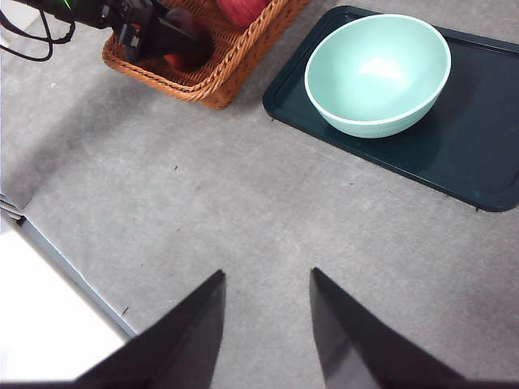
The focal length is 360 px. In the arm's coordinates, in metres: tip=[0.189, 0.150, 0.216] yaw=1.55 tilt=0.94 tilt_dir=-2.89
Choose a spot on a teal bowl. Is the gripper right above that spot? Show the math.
Teal bowl: at (377, 73)
Where the gripper would land: (353, 350)
Error right in the picture ≈ 0.056 m
Error up in the picture ≈ 0.255 m
Picture right, in the arm's axes = (cos(yaw), sin(yaw)) = (cos(1.55), sin(1.55)) = (0.021, 1.000)
Picture up, in the arm's axes = (-sin(yaw), cos(yaw)) = (-1.000, 0.021)
Move = error right * picture right + error up * picture up = 0.056 * (0.021, 1.000) + 0.255 * (-1.000, 0.021) = (-0.254, 0.061) m
New position = tip + move = (0.189, 0.150) + (-0.254, 0.061) = (-0.065, 0.211) m
Distance to move = sqrt((-0.254)^2 + 0.061^2) = 0.261 m
Lined up (within 0.02 m)? 0.261 >= 0.02, so no
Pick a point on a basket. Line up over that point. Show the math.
Basket: at (213, 85)
Where the gripper would land: (353, 350)
Error right in the picture ≈ -0.100 m
Error up in the picture ≈ 0.239 m
Picture right, in the arm's axes = (cos(yaw), sin(yaw)) = (cos(1.55), sin(1.55)) = (0.021, 1.000)
Picture up, in the arm's axes = (-sin(yaw), cos(yaw)) = (-1.000, 0.021)
Move = error right * picture right + error up * picture up = -0.100 * (0.021, 1.000) + 0.239 * (-1.000, 0.021) = (-0.241, -0.095) m
New position = tip + move = (0.189, 0.150) + (-0.241, -0.095) = (-0.052, 0.055) m
Distance to move = sqrt((-0.241)^2 + (-0.095)^2) = 0.259 m
Lined up before moving (within 0.02 m)? 0.259 >= 0.02, so no
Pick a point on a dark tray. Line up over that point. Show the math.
Dark tray: at (460, 150)
Where the gripper would land: (353, 350)
Error right in the picture ≈ 0.110 m
Error up in the picture ≈ 0.156 m
Picture right, in the arm's axes = (cos(yaw), sin(yaw)) = (cos(1.55), sin(1.55)) = (0.021, 1.000)
Picture up, in the arm's axes = (-sin(yaw), cos(yaw)) = (-1.000, 0.021)
Move = error right * picture right + error up * picture up = 0.110 * (0.021, 1.000) + 0.156 * (-1.000, 0.021) = (-0.154, 0.113) m
New position = tip + move = (0.189, 0.150) + (-0.154, 0.113) = (0.035, 0.263) m
Distance to move = sqrt((-0.154)^2 + 0.113^2) = 0.191 m
Lined up before moving (within 0.02 m)? 0.191 >= 0.02, so no
